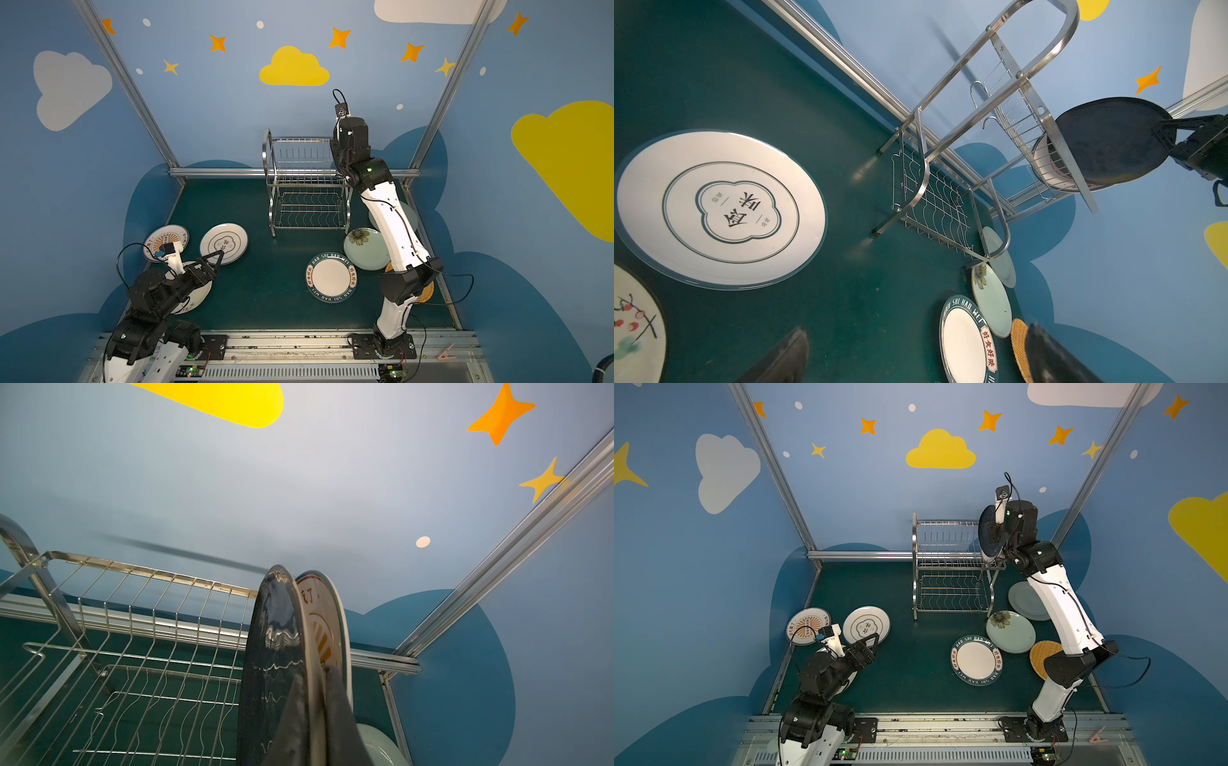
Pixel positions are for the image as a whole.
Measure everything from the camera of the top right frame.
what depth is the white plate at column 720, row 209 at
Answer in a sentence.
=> The z-distance from the camera to the white plate at column 720, row 209 is 249mm.
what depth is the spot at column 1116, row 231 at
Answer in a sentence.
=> The z-distance from the camera to the spot at column 1116, row 231 is 693mm.
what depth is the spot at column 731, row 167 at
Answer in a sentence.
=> The z-distance from the camera to the spot at column 731, row 167 is 274mm.
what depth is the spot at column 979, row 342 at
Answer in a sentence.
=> The z-distance from the camera to the spot at column 979, row 342 is 483mm.
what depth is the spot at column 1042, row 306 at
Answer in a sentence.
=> The z-distance from the camera to the spot at column 1042, row 306 is 762mm.
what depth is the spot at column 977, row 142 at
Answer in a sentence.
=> The z-distance from the camera to the spot at column 977, row 142 is 709mm.
